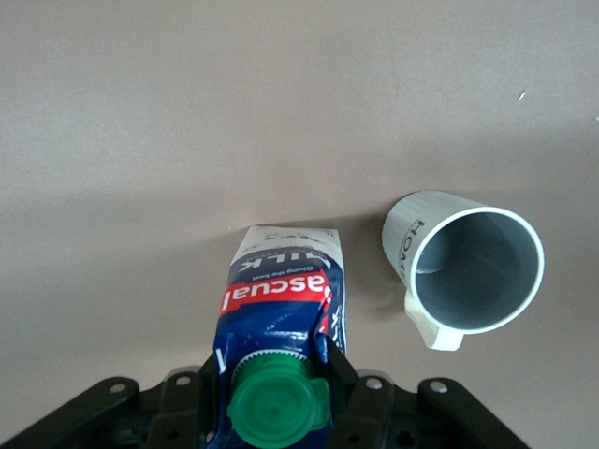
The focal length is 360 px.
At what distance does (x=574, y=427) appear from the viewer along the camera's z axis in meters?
0.362

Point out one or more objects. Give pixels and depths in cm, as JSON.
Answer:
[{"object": "ribbed green cap", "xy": [279, 403], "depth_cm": 11.8}, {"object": "milk", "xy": [281, 310], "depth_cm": 13.4}]

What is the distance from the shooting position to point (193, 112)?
0.290m

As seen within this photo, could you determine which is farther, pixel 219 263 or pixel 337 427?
pixel 219 263

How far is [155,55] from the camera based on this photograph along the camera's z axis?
28.0cm

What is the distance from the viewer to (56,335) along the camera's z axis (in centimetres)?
33.4

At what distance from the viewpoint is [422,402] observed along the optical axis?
105 mm

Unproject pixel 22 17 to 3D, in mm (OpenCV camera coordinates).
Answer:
(-211, -160, 273)

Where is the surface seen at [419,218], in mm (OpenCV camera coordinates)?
(78, -7, 243)

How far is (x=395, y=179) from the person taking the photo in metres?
0.303

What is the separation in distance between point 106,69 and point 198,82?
7.3 cm

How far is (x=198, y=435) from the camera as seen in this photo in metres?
0.088

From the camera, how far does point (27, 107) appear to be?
0.944ft

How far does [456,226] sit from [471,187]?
36 mm

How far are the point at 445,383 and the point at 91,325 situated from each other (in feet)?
1.082

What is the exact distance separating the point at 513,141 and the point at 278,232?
0.207 m

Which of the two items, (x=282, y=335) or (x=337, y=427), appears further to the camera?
(x=282, y=335)

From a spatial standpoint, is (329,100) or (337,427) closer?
(337,427)
